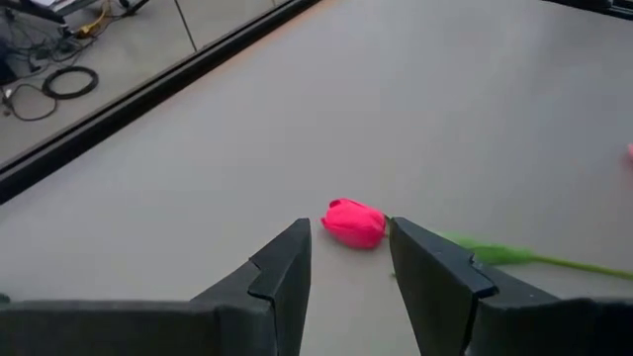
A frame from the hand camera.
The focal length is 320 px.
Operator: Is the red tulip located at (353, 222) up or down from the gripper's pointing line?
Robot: In gripper coordinates, pointing straight at the red tulip located at (353, 222) requires the gripper to move down.
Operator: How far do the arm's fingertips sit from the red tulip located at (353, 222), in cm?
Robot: Right now, the red tulip located at (353, 222) is 12.1 centimeters from the gripper tips.
